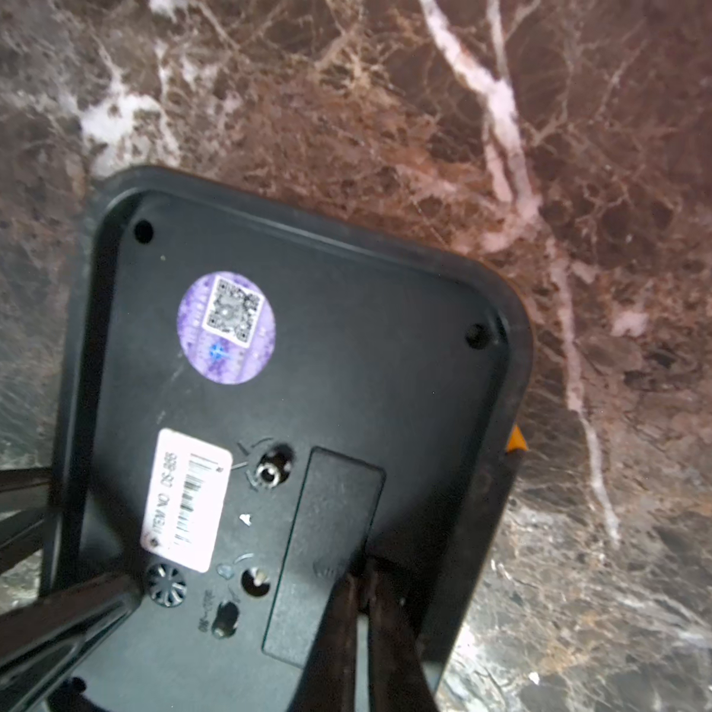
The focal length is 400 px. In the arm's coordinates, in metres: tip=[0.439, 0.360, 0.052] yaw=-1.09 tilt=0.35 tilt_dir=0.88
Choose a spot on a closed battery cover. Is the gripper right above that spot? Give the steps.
Closed battery cover: pixel (324, 541)
Where the gripper would land: (378, 515)
Offset right in the picture ≈ -0.009 m
Offset up in the picture ≈ 0.010 m, after correcting for the viewing angle (in raw pixels, the point is below the landing spot)
Picture right, in the arm's axes = (cos(yaw), sin(yaw)) = (cos(-1.09), sin(-1.09)) = (0.462, -0.887)
Picture up, in the arm's axes = (-sin(yaw), cos(yaw)) = (0.887, 0.462)
Move = offset right × picture right + offset up × picture up = -0.009 × (0.462, -0.887) + 0.010 × (0.887, 0.462) = (0.005, 0.013) m
Target = tip + move = (0.439, 0.360) + (0.005, 0.013) = (0.444, 0.373) m
Distance to move = √(0.005² + 0.013²) = 0.014 m
Lined up (within 0.02 m)? 0.014 < 0.02, so yes
